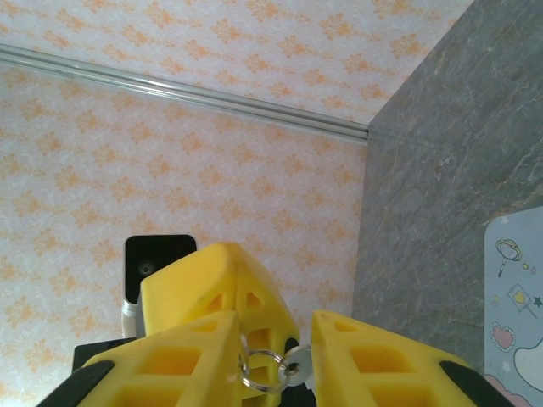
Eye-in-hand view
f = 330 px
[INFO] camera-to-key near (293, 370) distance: 11.4 centimetres
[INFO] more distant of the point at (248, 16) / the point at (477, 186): the point at (248, 16)
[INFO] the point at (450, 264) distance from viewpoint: 38.6 centimetres
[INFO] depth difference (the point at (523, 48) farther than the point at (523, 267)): 13.9 centimetres
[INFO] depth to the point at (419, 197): 48.6 centimetres
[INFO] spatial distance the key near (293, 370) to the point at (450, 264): 33.8 centimetres
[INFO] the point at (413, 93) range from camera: 57.5 centimetres
